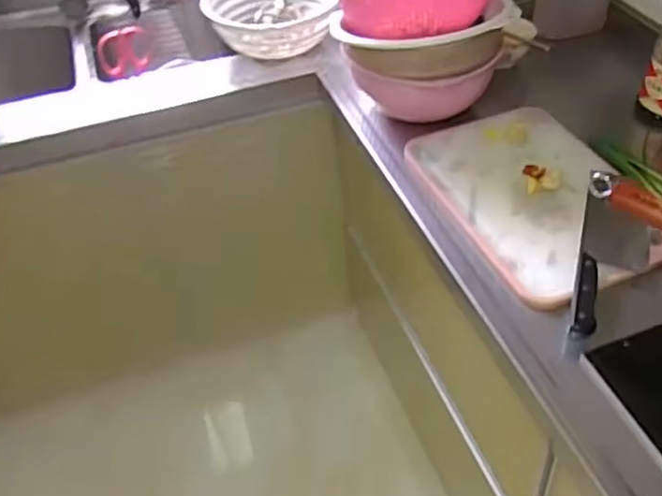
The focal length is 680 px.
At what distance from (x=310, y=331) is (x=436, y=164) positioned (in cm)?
73.9

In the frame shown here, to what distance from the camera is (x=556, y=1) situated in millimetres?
1186

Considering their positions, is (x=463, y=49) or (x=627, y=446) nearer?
(x=627, y=446)

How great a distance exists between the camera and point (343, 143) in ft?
4.136

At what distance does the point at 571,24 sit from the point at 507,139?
15.04 inches

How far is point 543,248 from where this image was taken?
82.7 centimetres

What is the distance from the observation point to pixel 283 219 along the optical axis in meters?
1.591

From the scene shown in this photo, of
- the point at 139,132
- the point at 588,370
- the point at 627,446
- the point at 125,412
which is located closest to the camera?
the point at 627,446

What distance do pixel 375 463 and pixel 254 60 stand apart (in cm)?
87.3

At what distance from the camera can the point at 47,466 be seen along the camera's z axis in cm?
156.0

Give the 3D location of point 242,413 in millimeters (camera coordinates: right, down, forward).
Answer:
(-204, 385, 1614)

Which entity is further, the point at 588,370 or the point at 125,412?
the point at 125,412

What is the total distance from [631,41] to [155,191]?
3.442ft

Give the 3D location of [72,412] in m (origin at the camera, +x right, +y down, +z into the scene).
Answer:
(-0.582, 0.371, 1.602)

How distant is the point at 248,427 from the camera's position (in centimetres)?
159.7

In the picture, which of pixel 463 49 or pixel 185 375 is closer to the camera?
pixel 463 49

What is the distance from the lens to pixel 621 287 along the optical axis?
2.580 ft

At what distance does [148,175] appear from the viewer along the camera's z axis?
5.057 feet

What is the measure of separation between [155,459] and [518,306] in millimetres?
1109

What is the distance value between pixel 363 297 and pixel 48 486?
79.9cm

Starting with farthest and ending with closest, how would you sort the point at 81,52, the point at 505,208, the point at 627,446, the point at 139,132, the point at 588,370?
1. the point at 139,132
2. the point at 81,52
3. the point at 505,208
4. the point at 588,370
5. the point at 627,446

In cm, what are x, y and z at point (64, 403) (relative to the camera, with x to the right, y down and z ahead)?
(-60.1, 35.3, 160.5)

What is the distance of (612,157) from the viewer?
37.11 inches
